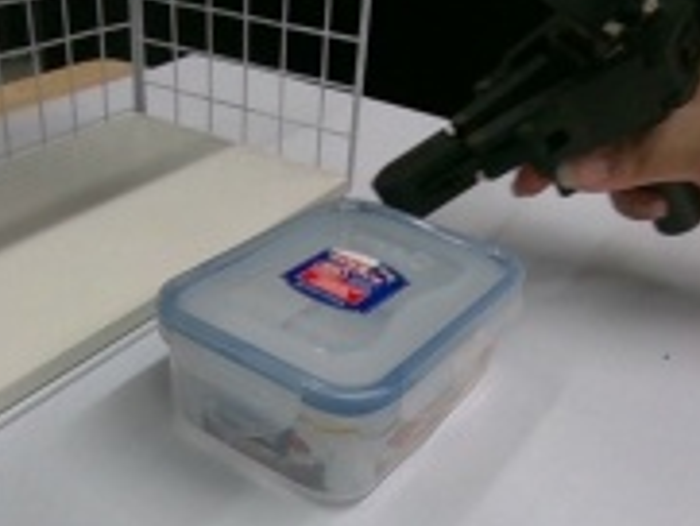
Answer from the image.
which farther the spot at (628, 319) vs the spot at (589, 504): The spot at (628, 319)
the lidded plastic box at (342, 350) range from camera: 26.2 cm
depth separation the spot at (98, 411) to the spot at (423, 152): 6.4 cm
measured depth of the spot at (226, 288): 28.7 cm
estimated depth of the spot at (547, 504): 28.1 cm
